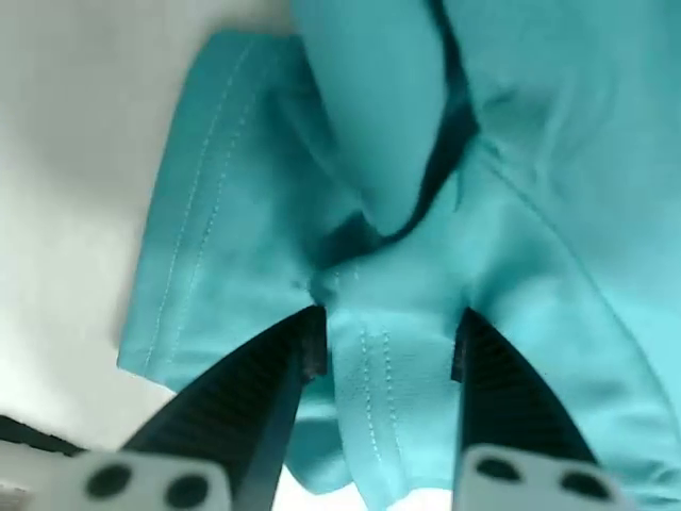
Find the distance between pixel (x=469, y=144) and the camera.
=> 10.7 cm
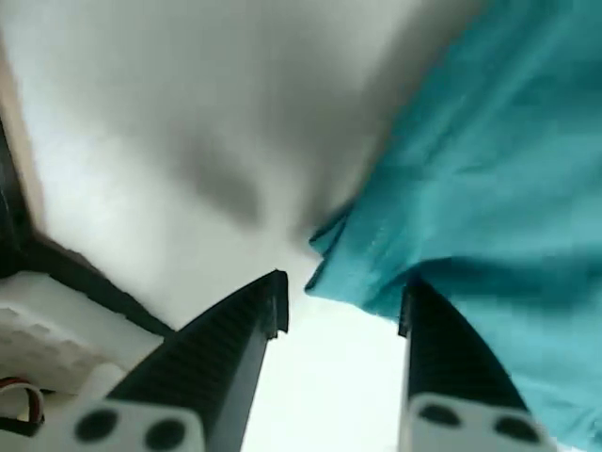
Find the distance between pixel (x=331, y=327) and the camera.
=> 15.2 cm
